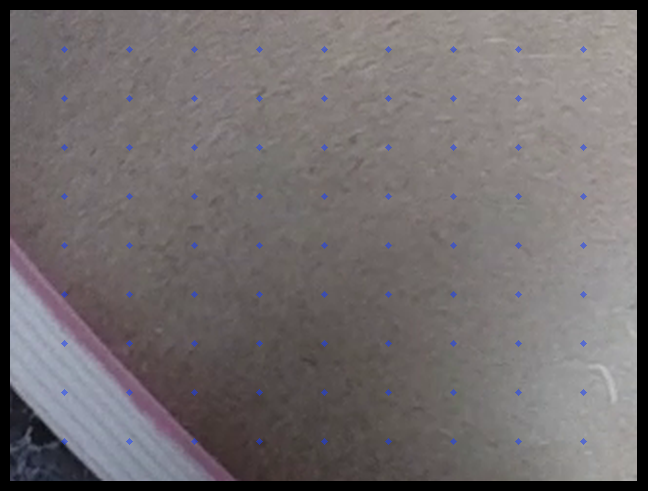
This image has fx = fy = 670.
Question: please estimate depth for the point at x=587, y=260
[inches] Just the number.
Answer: 4.3

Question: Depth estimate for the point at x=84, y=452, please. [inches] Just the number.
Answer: 3.9

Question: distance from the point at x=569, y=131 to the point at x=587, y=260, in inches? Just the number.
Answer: 0.9

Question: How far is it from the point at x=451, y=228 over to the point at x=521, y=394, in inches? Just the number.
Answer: 1.2

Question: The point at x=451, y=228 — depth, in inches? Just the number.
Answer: 4.3

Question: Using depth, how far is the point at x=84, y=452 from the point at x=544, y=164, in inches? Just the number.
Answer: 3.5

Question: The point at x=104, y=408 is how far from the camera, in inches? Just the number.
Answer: 3.9

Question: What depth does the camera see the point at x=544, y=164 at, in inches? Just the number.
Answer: 4.3

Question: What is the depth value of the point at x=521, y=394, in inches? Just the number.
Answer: 4.3

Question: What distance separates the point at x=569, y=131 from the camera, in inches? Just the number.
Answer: 4.3

